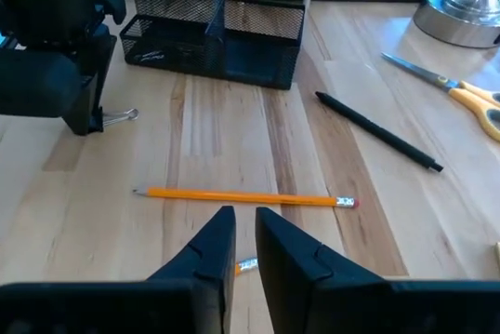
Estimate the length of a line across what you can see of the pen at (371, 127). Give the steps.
Actual span ≈ 14.3 cm
Edges: (315, 93), (440, 170)
Span in the image = √((440 - 315)² + (170 - 93)²) = 147 px
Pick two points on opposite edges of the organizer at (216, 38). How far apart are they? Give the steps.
Actual span ≈ 21.7 cm
Edges: (131, 20), (299, 46)
Span in the image = √((299 - 131)² + (46 - 20)²) = 170 px
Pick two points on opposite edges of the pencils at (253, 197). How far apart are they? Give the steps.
Actual span ≈ 18.9 cm
Edges: (134, 192), (357, 203)
Span in the image = √((357 - 134)² + (203 - 192)²) = 223 px
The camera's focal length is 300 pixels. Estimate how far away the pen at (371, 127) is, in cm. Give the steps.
Distance from the camera = focal length × actual span / span in the image = 300 × 14.3 / 147 = 29.2 cm
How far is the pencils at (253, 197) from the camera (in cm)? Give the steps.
Distance from the camera = focal length × actual span / span in the image = 300 × 18.9 / 223 = 25.4 cm
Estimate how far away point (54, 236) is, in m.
0.230
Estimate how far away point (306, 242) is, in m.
0.075
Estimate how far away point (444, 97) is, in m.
0.349
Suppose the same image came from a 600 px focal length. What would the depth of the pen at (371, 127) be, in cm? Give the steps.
Distance from the camera = focal length × actual span / span in the image = 600 × 14.3 / 147 = 58.4 cm
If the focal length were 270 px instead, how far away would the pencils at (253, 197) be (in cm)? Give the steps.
Distance from the camera = focal length × actual span / span in the image = 270 × 18.9 / 223 = 22.9 cm
